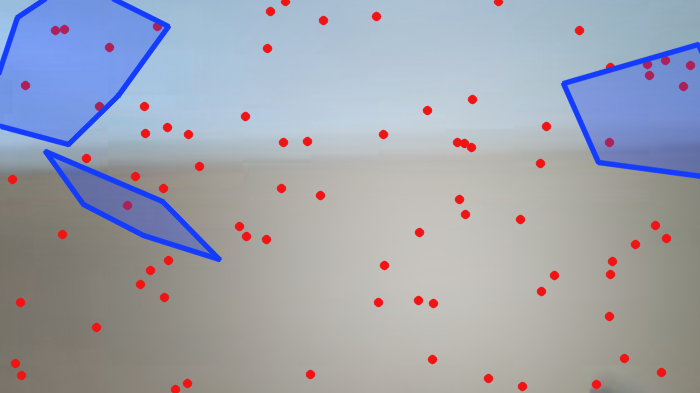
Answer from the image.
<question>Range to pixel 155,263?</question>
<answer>about 50.5 centimeters</answer>
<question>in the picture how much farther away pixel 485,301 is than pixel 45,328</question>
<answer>about 8.2 centimeters</answer>
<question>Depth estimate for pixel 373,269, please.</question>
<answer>about 53.6 centimeters</answer>
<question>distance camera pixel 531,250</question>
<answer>about 57.7 centimeters</answer>
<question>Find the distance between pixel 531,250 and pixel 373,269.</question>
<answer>about 13.3 centimeters</answer>
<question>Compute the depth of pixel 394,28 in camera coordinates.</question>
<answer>about 54.4 centimeters</answer>
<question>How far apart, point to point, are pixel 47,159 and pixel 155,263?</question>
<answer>about 14.9 centimeters</answer>
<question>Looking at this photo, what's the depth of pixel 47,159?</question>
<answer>about 56.1 centimeters</answer>
